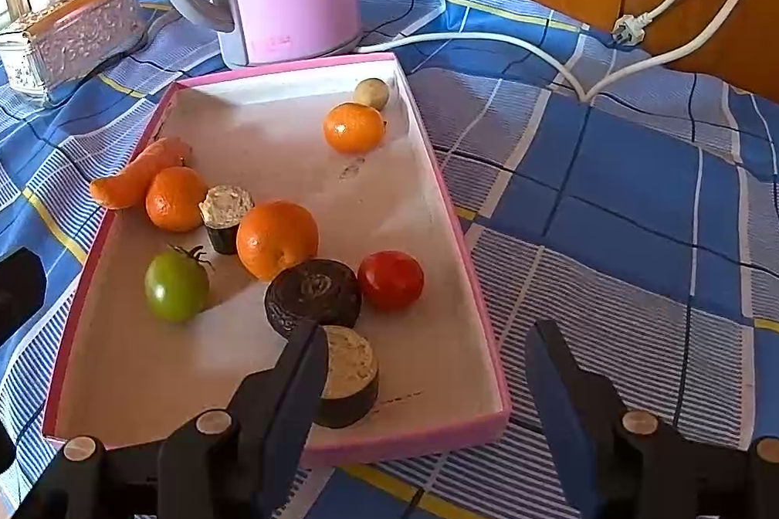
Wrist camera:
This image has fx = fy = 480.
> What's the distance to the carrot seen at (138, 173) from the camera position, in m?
Close to 0.235m.
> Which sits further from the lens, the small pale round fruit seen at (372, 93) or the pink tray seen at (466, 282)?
The small pale round fruit lies farther out.
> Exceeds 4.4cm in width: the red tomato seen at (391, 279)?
no
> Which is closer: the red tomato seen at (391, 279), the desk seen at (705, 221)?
The red tomato is nearer.
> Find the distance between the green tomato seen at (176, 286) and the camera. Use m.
It's roughly 0.192m from the lens.
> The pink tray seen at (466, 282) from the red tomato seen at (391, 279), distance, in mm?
My estimate is 33mm.
